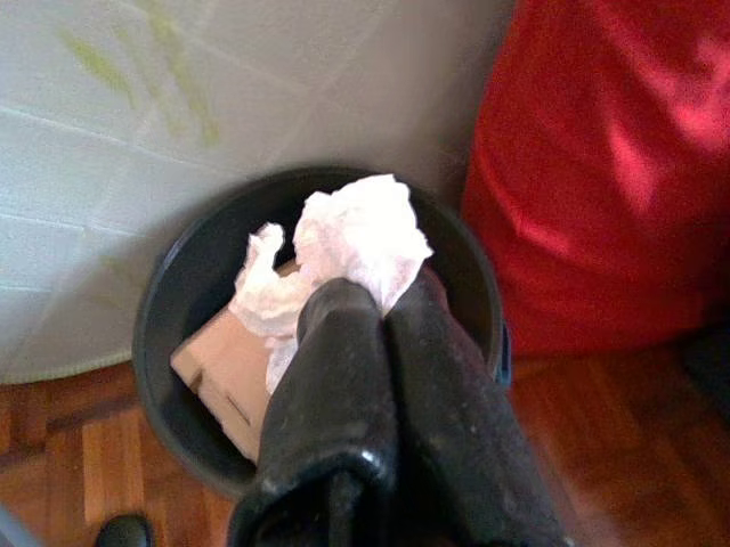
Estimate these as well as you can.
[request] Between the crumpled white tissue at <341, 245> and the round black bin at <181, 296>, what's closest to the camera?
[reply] crumpled white tissue
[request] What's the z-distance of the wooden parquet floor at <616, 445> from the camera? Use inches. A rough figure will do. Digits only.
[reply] 23
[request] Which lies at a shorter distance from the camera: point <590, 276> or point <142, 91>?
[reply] point <142, 91>
